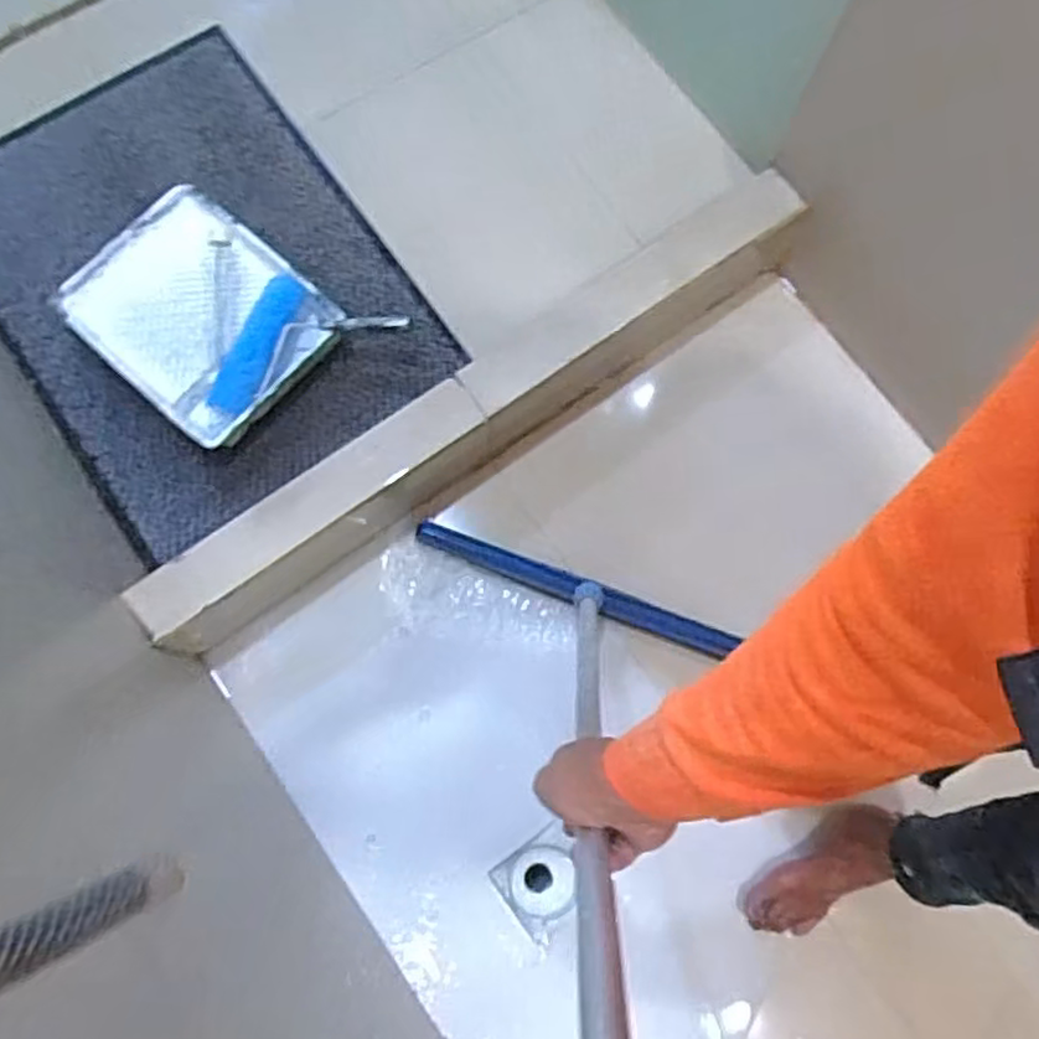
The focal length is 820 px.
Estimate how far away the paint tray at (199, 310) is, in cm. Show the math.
Endpoints: (120, 233), (283, 396)
Real size ~ 37.0 cm
Apparent size = sqrt((283 - 120)**2 + (396 - 233)**2) = 231 px
Distance from the camera = focal length * real size / apparent size = 820 * 37.0 / 231 = 131.3 cm
